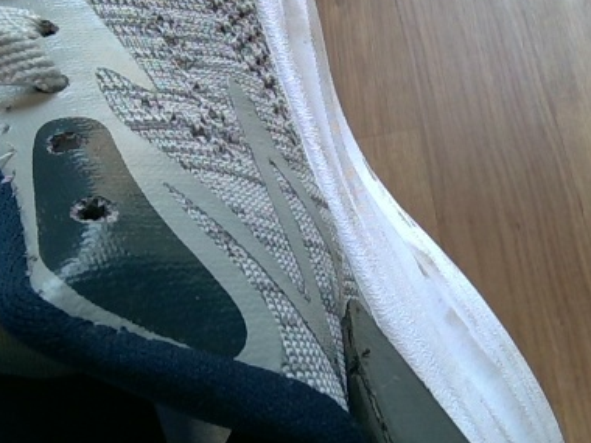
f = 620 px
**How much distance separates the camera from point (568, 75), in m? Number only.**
0.511

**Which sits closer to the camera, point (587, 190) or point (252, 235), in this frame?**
point (252, 235)

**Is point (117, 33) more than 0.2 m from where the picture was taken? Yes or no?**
no

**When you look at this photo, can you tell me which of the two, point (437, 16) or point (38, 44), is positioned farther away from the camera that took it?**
point (437, 16)

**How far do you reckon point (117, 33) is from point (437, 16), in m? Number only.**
0.515

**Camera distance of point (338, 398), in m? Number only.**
0.075

